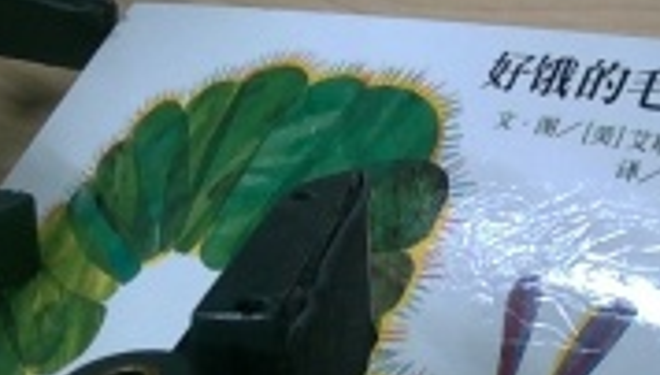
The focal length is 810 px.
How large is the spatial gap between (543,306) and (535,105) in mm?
40

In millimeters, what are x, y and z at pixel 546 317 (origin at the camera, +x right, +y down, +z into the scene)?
(27, 16, 96)

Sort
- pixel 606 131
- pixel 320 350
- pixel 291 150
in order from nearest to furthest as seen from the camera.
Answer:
pixel 320 350 → pixel 606 131 → pixel 291 150

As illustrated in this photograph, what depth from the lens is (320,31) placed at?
17.9 cm

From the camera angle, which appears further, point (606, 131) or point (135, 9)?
point (135, 9)

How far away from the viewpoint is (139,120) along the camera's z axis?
199 millimetres

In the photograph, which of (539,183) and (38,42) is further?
(38,42)

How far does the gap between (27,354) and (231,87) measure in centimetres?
6.8

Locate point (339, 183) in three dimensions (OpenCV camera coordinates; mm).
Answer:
(2, 0, 99)

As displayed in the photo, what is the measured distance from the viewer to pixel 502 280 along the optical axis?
10.5 cm

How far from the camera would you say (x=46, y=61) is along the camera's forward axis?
9.49 inches

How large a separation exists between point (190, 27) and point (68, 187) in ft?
0.154

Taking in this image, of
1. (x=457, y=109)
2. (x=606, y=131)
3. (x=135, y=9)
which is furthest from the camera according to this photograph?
(x=135, y=9)

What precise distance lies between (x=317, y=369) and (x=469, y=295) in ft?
0.114

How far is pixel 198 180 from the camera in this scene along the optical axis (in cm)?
17.5

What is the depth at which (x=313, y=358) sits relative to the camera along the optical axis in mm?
77

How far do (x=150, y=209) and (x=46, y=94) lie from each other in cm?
10.2

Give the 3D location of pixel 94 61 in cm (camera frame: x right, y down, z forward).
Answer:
(-5.9, -3.3, 22.4)

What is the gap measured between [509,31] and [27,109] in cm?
17.1

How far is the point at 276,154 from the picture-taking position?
0.166m

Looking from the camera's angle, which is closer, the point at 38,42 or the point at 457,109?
the point at 457,109

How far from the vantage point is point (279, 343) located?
7.2 cm

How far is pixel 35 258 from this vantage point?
0.189 m
